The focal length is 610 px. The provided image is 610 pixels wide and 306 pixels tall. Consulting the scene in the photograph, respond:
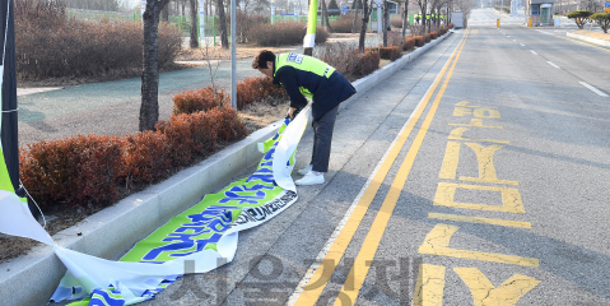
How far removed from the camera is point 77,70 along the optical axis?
14.5m

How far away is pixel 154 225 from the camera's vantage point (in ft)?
16.3

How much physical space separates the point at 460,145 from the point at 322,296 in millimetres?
4971

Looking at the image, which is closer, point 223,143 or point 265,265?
point 265,265

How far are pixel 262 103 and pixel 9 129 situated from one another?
6.35m

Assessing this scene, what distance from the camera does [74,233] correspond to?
4.06m

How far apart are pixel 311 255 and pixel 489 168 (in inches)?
130

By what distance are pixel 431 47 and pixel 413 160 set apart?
89.4 feet

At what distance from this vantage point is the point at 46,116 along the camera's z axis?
940 cm

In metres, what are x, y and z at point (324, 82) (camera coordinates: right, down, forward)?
(0.20, -0.76, 6.53)

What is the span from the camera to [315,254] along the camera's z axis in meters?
4.43

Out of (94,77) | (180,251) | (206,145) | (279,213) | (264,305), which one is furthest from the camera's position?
(94,77)

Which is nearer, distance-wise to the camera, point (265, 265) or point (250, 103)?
point (265, 265)

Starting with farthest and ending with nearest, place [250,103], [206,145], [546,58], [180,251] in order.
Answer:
[546,58] → [250,103] → [206,145] → [180,251]

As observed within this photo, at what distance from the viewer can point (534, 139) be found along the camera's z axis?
858 centimetres

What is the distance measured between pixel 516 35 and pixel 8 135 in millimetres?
49133

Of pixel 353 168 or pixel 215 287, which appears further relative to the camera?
pixel 353 168

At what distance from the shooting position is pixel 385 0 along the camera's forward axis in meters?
23.9

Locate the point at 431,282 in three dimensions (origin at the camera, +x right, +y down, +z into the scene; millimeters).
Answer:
(809, 829, 3945)

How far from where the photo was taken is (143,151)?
534cm

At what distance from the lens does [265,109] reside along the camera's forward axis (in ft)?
33.3

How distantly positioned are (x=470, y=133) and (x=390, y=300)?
585 centimetres

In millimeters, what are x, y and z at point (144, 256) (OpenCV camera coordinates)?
(-1137, 735, 4316)
